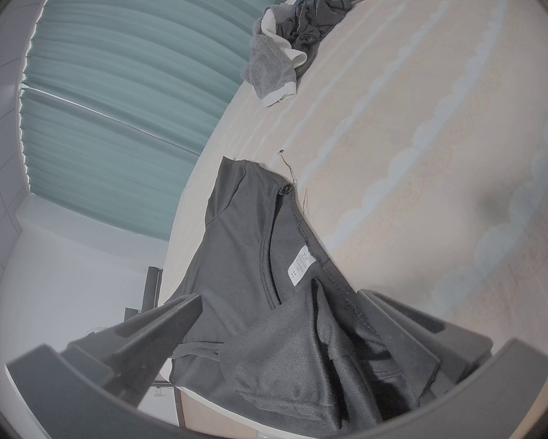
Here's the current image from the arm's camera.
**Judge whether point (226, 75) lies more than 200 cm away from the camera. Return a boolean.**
False

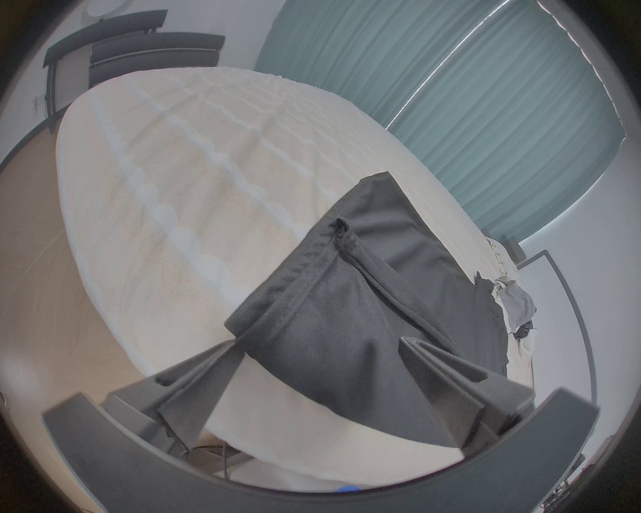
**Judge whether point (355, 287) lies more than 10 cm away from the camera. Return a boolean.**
True

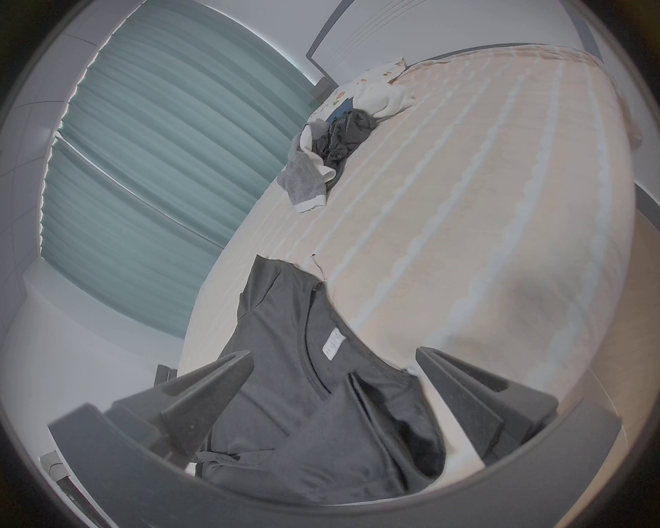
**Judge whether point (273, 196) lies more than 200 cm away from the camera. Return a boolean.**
False

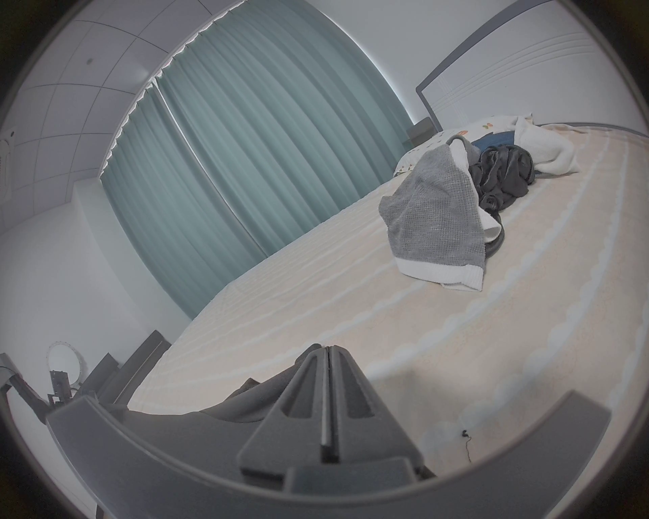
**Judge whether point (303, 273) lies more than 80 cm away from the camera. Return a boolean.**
False

